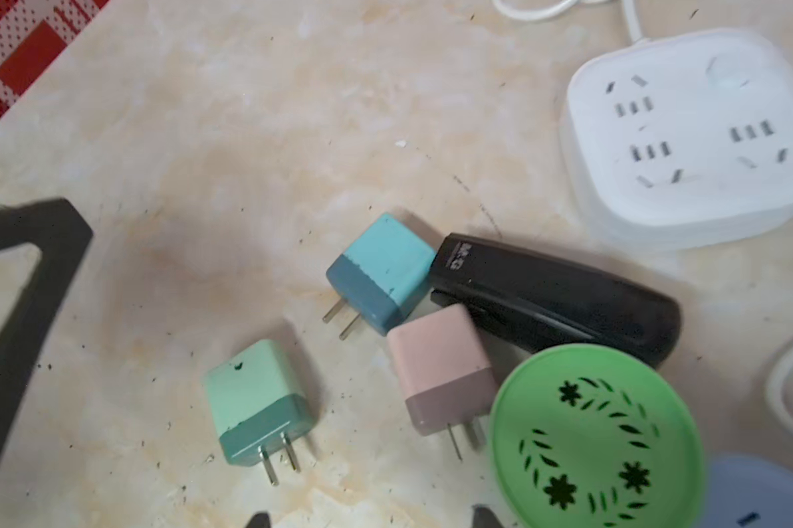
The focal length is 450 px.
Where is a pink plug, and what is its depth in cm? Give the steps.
Position in the image: (442, 366)
Edge pixels: (405, 402), (490, 370)
Apparent size = sqrt((490 - 405)^2 + (402 - 370)^2) = 91 px
Physical size ≈ 3.9 cm
Distance from the camera = focal length * physical size / apparent size = 450 * 3.9 / 91 = 19.3 cm
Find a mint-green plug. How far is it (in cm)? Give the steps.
Position in the image: (258, 404)
Edge pixels: (218, 436), (304, 393)
Apparent size = sqrt((304 - 218)^2 + (436 - 393)^2) = 96 px
Physical size ≈ 4.4 cm
Distance from the camera = focal length * physical size / apparent size = 450 * 4.4 / 96 = 20.6 cm
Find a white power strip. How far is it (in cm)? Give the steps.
Position in the image: (693, 132)
Edge pixels: (675, 36), (713, 244)
Apparent size = sqrt((713 - 675)^2 + (244 - 36)^2) = 211 px
Physical size ≈ 10.2 cm
Distance from the camera = focal length * physical size / apparent size = 450 * 10.2 / 211 = 21.8 cm
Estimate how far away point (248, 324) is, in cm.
25.7
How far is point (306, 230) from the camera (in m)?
0.270
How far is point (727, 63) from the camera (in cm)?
21.3
